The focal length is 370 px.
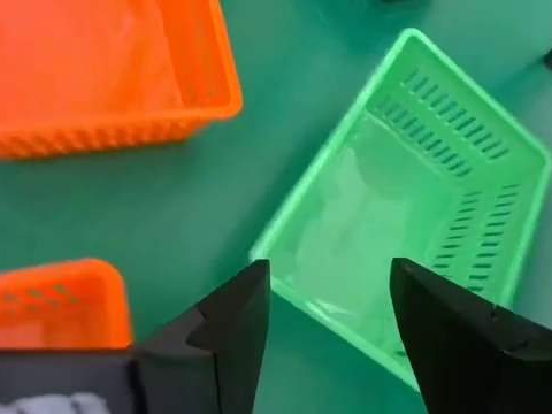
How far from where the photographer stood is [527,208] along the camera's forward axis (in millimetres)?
189

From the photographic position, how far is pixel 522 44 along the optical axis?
306 mm

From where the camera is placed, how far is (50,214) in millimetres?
163

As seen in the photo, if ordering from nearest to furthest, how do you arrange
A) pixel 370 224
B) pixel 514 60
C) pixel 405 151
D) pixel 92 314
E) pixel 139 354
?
pixel 139 354, pixel 92 314, pixel 370 224, pixel 405 151, pixel 514 60

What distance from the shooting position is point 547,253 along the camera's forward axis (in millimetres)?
257

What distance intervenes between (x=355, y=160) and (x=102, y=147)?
5.32 inches

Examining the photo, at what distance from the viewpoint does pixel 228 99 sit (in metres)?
0.143

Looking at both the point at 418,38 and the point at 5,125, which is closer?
the point at 5,125

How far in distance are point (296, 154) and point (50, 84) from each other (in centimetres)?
12.2

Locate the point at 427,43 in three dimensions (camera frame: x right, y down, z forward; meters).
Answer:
(0.077, -0.083, 0.186)

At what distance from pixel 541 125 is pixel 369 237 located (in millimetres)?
195

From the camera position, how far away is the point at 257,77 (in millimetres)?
213

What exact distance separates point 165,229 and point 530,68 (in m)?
0.319

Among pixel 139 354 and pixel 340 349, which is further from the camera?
pixel 340 349

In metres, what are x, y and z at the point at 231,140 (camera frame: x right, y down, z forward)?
(-0.023, -0.035, 0.199)

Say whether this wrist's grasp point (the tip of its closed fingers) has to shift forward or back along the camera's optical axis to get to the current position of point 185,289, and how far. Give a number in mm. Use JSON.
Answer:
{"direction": "forward", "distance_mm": 65}

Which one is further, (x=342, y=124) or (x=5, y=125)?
(x=342, y=124)

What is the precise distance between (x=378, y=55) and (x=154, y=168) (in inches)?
6.51

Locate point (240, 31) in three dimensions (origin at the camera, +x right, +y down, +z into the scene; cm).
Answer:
(-2.0, -10.1, 21.7)

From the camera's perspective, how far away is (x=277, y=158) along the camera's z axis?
8.07 inches

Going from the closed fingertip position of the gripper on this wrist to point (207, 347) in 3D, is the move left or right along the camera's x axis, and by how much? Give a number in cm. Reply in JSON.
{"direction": "left", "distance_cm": 2.7}

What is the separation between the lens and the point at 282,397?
0.575 feet

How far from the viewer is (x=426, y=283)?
8.4 cm

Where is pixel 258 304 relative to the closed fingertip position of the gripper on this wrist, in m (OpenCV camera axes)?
(-0.020, 0.002, -0.022)

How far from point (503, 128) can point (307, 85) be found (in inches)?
4.43

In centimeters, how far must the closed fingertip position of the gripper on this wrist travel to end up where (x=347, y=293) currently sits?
9.7

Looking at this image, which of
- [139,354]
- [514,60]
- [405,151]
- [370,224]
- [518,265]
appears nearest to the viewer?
[139,354]
